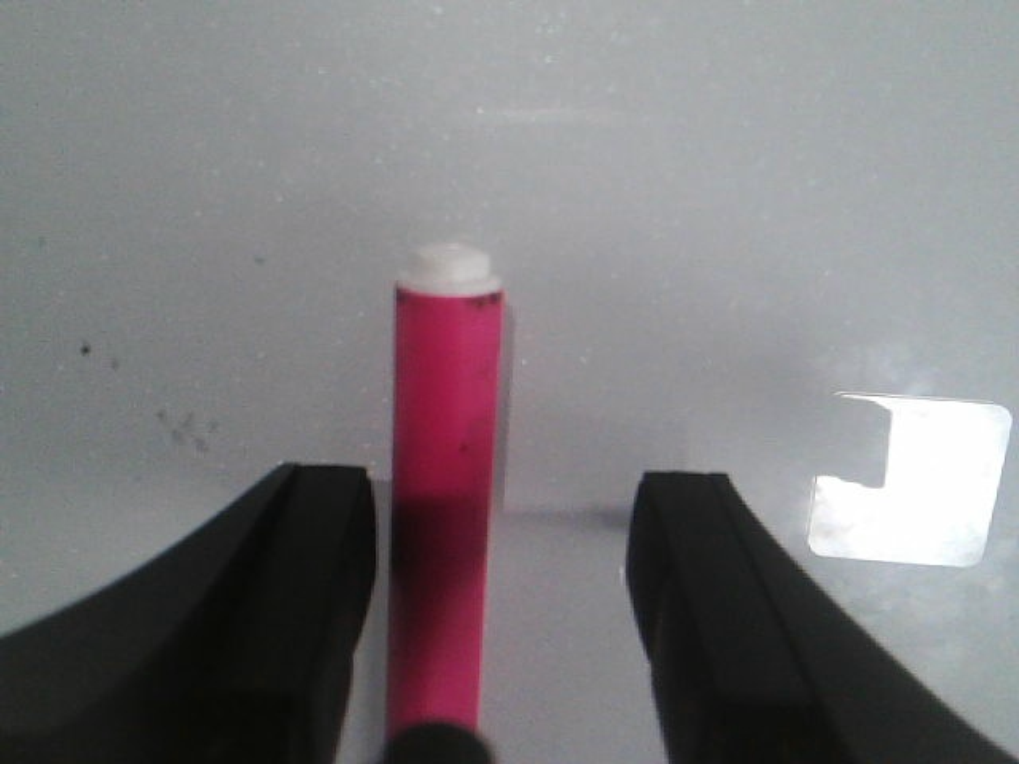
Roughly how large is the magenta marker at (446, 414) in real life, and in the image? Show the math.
Physical size ≈ 7.5 cm
Edge pixels: (441, 719), (450, 243)
Apparent size = √((450 − 441)² + (719 − 243)²) = 476 px
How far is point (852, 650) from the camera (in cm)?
7.8
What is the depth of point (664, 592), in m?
0.095
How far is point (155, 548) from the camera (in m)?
0.131
